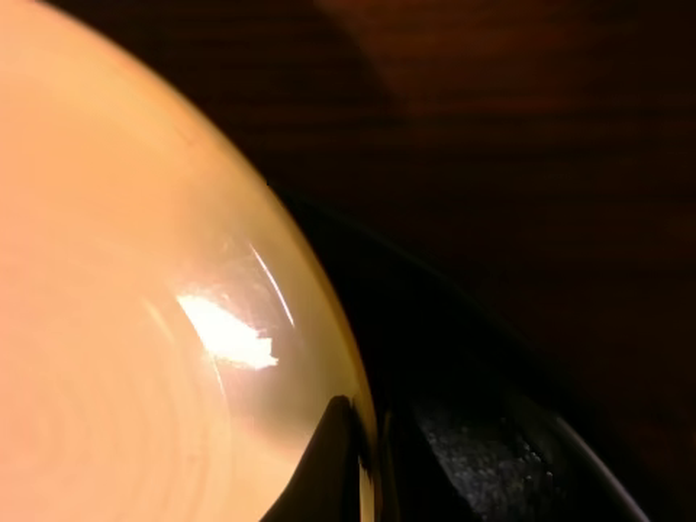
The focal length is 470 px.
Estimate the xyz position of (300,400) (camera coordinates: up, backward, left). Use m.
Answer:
(-0.030, -0.101, 0.010)

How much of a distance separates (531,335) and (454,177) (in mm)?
39

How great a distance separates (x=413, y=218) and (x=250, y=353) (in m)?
0.047

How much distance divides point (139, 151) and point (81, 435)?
7.0 cm

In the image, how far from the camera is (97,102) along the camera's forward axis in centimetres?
9.7

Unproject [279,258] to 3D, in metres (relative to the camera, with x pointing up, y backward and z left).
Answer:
(0.000, -0.096, 0.014)

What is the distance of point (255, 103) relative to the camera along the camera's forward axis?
0.111 m

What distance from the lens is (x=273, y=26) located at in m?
0.110

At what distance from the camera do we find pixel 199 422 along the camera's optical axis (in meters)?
0.108

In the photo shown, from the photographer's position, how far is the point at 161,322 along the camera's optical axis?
0.105 m

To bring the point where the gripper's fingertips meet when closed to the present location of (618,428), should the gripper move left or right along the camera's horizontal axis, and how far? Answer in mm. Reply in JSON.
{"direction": "right", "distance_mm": 58}

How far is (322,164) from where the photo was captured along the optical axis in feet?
0.358

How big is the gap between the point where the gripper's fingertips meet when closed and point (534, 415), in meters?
0.038

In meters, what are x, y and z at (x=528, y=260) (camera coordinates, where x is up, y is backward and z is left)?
(0.000, -0.103, -0.040)

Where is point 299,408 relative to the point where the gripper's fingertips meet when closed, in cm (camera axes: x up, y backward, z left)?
(0.3, -0.7, 1.2)

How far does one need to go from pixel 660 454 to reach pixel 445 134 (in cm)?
8.4

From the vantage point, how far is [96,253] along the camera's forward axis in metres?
0.104

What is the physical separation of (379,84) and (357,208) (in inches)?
1.11

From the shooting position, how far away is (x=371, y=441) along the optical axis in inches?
3.41

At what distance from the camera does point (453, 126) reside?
4.10 inches

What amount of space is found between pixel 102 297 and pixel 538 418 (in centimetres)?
9.8
